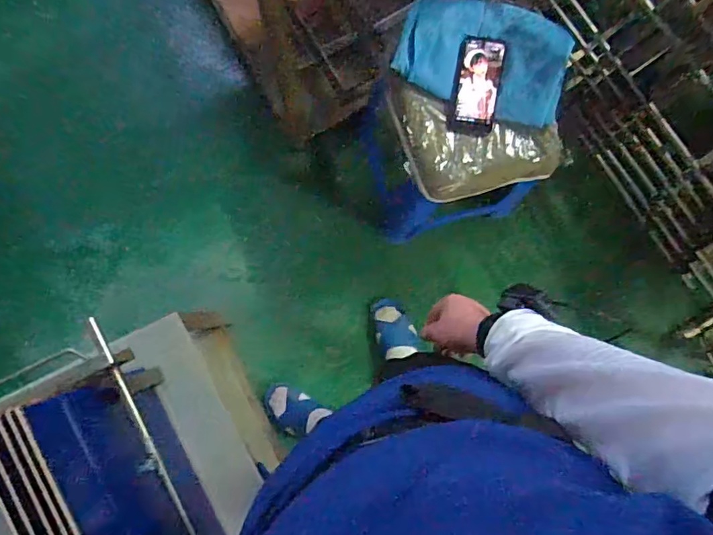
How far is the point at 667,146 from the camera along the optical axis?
1077mm

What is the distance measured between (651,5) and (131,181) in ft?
4.250

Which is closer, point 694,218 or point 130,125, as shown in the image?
point 694,218

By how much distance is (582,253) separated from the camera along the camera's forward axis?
144.3 centimetres

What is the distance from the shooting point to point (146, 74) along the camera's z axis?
1365 mm

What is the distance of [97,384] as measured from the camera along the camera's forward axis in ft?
2.081

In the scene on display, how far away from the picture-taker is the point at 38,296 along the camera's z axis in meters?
1.424

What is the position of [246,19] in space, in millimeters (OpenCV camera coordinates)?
(-288, -648, 1332)

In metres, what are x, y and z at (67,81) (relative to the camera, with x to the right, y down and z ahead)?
(-0.770, -0.495, 1.357)

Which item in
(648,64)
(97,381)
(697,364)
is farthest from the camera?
(697,364)

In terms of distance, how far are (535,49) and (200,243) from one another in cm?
99.2

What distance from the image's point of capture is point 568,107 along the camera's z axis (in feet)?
4.111

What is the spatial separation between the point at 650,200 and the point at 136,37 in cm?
136.1

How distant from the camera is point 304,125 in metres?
1.354

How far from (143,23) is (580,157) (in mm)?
1195

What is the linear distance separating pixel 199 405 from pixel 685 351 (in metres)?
1.276

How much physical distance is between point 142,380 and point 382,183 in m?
0.800

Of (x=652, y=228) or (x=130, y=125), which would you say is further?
(x=130, y=125)

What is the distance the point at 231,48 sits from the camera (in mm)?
1361

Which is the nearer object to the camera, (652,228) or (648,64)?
(648,64)

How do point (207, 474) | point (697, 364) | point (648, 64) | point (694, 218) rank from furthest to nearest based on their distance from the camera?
point (697, 364)
point (694, 218)
point (648, 64)
point (207, 474)

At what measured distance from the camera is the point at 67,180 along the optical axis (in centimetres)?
141.0

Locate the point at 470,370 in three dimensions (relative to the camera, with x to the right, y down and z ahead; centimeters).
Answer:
(11.7, 10.6, 52.5)
